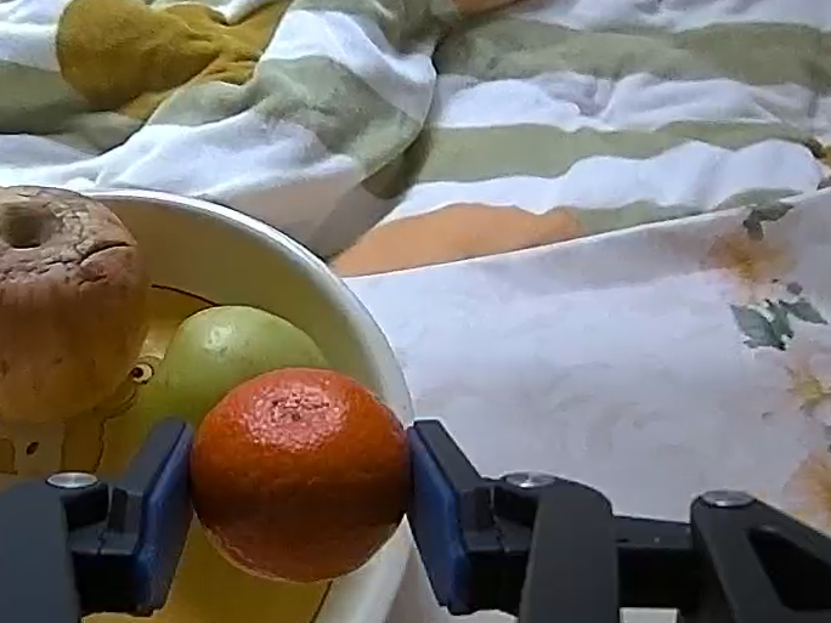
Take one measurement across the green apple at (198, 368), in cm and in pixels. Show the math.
Actual span: about 4.3 cm
Endpoints: (140, 395), (293, 325)
Apparent span = sqrt((293 - 140)^2 + (395 - 325)^2) = 168 px
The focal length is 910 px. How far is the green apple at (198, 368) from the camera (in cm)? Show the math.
Depth = focal length * actual span / apparent span = 910 * 4.3 / 168 = 23.3 cm
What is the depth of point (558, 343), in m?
0.287
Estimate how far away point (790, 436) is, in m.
0.251
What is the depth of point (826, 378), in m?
0.264
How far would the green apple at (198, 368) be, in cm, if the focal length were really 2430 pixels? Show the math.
Depth = focal length * actual span / apparent span = 2430 * 4.3 / 168 = 62.2 cm
